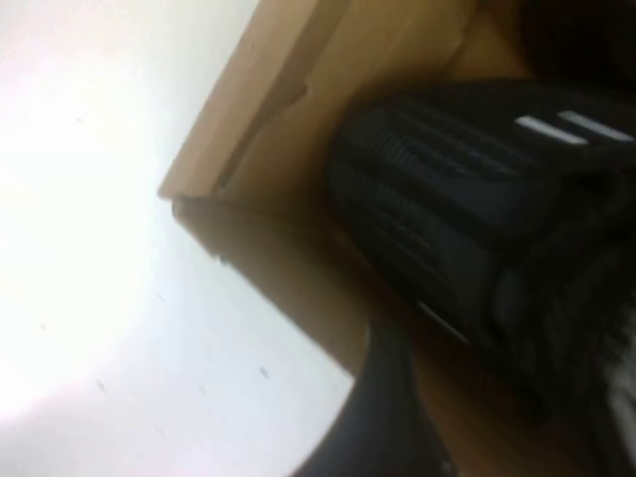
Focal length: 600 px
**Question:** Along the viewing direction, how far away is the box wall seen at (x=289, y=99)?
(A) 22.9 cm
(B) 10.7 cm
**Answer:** (A)

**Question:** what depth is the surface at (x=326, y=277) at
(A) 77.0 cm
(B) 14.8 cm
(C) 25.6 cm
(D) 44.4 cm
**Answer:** (C)

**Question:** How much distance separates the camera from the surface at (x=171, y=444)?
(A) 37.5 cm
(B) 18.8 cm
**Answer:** (A)

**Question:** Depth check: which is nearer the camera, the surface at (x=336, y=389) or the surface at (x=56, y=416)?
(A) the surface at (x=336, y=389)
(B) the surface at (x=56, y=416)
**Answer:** (A)

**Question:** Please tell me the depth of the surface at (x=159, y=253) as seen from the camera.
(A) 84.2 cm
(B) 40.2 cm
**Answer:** (B)

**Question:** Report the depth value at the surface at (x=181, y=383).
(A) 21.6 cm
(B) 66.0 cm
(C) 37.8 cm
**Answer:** (C)

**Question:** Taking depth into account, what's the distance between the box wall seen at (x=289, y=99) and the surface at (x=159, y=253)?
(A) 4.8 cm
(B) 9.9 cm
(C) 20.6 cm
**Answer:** (C)

